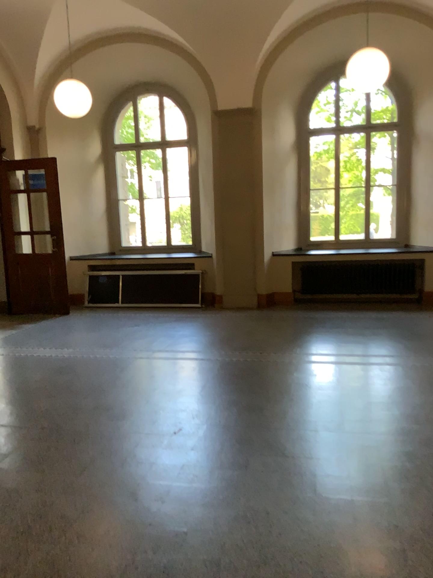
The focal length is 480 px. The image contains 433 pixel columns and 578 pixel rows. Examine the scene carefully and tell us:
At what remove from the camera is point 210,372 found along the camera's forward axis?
4.73m

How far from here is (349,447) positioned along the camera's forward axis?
122 inches

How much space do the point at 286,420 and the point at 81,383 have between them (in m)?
2.03

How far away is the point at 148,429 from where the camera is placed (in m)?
3.50

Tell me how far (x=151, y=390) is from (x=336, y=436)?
5.68ft

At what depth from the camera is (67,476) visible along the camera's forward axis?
287cm

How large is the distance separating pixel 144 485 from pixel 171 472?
20cm

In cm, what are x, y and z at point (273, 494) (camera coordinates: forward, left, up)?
(260, -31, -115)

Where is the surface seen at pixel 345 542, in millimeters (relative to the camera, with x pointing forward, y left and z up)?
(2201, -596, -1192)

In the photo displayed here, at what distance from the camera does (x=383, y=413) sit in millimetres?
3623

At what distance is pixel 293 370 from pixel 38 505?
2.73 m

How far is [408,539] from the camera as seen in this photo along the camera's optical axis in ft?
7.25

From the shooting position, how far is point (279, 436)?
3.30 m

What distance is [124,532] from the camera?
2.32 m

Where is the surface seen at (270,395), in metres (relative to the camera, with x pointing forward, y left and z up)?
(4.07, -0.47, -0.96)

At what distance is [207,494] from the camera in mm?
2627
